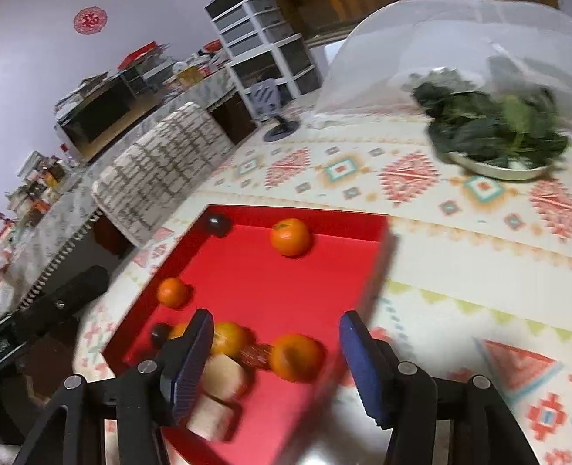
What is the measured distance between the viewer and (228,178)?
456 mm

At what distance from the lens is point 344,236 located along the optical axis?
249 millimetres

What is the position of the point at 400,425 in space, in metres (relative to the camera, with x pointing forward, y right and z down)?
(0.051, 0.030, 0.049)

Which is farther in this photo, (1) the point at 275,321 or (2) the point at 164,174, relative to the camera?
(2) the point at 164,174

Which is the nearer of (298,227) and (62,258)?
(298,227)

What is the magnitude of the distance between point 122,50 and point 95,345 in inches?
70.19

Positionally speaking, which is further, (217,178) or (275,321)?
(217,178)

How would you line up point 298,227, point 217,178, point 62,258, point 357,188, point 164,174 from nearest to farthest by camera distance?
point 298,227
point 357,188
point 217,178
point 164,174
point 62,258

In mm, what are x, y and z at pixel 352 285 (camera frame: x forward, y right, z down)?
(213, 55, 43)

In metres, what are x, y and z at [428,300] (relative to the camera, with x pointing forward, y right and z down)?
(0.177, 0.109, 0.050)

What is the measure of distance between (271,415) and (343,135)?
390 millimetres

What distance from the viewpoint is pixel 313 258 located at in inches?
9.81

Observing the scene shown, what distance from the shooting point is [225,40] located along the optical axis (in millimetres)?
1227

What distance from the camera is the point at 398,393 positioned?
0.220 ft

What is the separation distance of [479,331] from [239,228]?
280 millimetres

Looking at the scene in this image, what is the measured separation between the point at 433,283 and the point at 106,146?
134.1 centimetres

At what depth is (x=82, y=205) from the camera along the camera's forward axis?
92.3 cm

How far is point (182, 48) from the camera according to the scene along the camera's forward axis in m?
1.460

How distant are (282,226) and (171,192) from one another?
50.2 cm

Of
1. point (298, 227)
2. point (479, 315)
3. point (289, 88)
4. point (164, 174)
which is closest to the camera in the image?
point (479, 315)

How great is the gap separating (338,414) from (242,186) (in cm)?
34.5

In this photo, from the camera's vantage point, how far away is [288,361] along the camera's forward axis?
0.159 metres

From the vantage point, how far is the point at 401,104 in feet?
1.246
